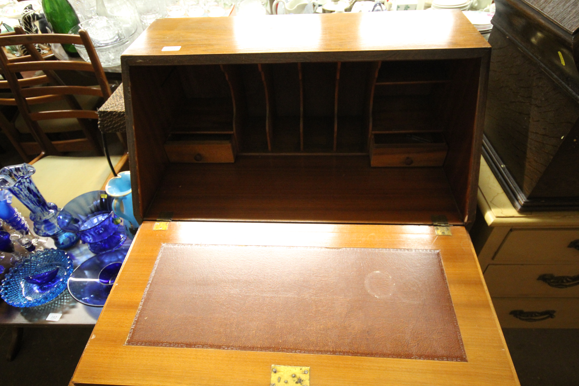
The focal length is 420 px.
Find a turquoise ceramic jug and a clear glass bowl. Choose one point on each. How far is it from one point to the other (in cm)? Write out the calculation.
Turquoise ceramic jug: pixel (123, 201), depth ≈ 102.9 cm
Clear glass bowl: pixel (107, 38), depth ≈ 158.1 cm
Difference in the image plane ≈ 66.7 cm
Depth difference = 158.1 - 102.9 = 55.2 cm
Straight-line distance = sqrt(difference in the image plane^2 + depth difference^2) = sqrt(66.7^2 + 55.2^2) = 86.6 cm
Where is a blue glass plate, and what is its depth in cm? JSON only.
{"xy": [96, 277], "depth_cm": 105.1}
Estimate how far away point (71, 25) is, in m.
1.66
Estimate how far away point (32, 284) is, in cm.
104.6
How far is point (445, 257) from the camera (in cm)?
81.7
